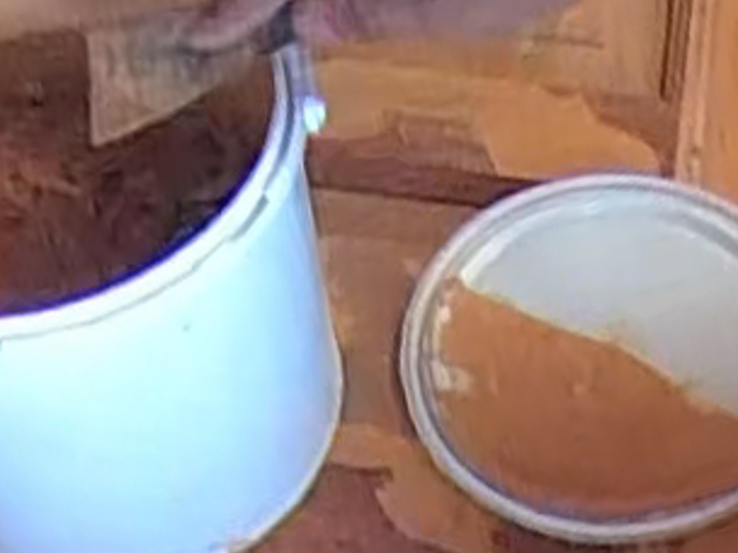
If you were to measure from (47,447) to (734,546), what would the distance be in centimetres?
25.9

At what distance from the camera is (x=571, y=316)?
2.188ft

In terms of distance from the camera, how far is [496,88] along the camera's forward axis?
28.92 inches

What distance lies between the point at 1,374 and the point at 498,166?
33.2cm

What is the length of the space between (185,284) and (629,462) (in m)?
0.226

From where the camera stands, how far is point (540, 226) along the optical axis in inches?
27.15

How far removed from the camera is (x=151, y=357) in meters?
0.492

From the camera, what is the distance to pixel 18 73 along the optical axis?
618mm

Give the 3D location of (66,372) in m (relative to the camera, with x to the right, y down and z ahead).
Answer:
(-0.090, 0.030, 0.490)

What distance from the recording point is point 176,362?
499 mm

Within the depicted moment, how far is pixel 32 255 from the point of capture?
59.5 cm

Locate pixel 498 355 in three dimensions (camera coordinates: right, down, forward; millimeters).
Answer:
(56, 34, 663)

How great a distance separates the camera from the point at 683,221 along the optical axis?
682 mm

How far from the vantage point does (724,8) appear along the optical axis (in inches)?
29.18

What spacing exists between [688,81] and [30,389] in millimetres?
380

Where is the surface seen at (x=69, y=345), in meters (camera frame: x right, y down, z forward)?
(-0.087, 0.021, 0.476)
